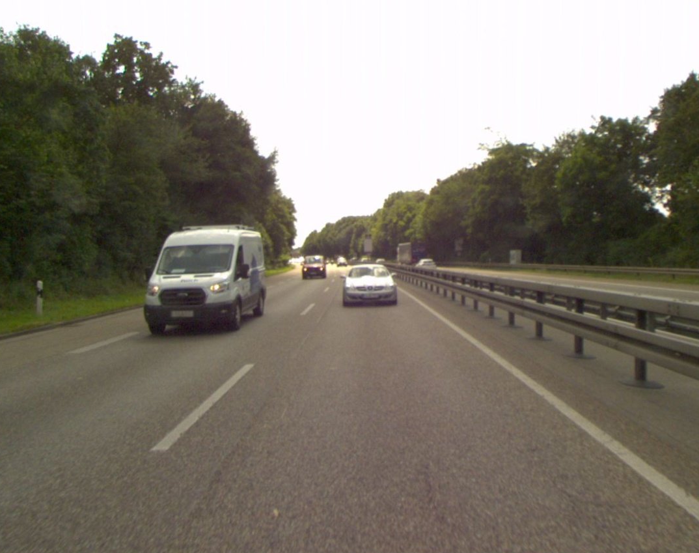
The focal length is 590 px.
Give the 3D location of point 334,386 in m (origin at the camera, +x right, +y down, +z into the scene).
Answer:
(-0.16, 1.44, 7.83)

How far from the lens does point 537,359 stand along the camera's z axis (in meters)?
9.49

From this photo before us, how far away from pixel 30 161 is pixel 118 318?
6608 millimetres

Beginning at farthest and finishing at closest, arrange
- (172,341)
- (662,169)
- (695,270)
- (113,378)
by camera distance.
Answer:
(662,169) → (695,270) → (172,341) → (113,378)

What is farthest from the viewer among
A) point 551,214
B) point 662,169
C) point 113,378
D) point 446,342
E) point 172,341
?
point 551,214

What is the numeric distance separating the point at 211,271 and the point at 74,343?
11.4ft

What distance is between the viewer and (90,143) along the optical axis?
21466 millimetres

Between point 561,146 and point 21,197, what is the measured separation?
46.5 metres

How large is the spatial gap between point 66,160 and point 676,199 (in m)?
32.5

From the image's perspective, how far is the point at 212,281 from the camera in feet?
43.4

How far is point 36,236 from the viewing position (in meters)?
20.8

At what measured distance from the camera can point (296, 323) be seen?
1557 cm

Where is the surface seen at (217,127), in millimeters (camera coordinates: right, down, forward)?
(-9897, -11356, 45257)

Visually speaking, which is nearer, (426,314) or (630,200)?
(426,314)

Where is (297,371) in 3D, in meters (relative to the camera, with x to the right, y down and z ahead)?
(-0.75, 1.42, 8.96)

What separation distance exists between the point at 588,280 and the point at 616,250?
20.7 feet

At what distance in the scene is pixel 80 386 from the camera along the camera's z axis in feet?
28.0

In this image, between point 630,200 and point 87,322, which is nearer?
point 87,322

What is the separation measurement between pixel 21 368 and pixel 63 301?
40.8 feet

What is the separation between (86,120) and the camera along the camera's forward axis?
2044cm

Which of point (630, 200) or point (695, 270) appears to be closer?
point (695, 270)

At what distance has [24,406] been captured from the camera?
7.52 meters

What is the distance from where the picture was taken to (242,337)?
13.4 m
